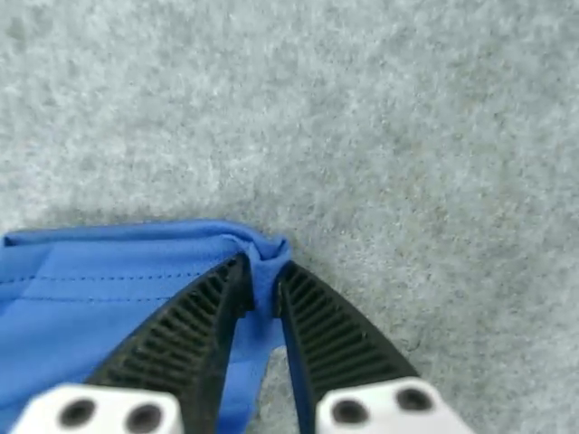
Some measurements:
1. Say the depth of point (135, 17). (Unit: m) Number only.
0.117
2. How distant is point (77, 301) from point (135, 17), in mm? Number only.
86
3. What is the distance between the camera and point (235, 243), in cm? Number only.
12.8
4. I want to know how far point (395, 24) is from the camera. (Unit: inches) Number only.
4.9
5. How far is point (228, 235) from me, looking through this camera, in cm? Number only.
12.7
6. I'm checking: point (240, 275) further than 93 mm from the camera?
Yes
